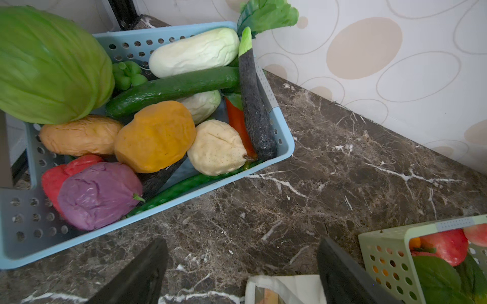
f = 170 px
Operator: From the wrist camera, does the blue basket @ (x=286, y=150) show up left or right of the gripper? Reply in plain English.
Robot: Easy: right.
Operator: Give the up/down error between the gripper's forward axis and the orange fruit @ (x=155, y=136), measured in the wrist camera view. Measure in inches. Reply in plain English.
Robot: It's 0.9 inches up.
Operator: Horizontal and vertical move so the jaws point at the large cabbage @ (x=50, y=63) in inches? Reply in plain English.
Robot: Translate 6.1 inches to the left and 3.4 inches up.
